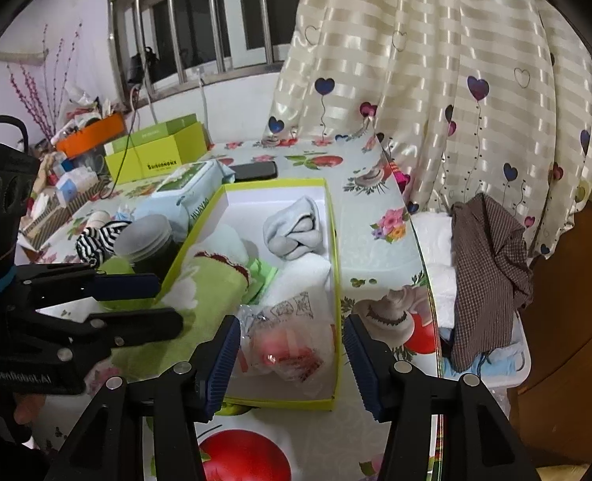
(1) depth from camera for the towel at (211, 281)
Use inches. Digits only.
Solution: 6.1
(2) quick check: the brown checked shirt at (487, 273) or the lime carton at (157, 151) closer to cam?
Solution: brown checked shirt
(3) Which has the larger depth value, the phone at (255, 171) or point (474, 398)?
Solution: phone at (255, 171)
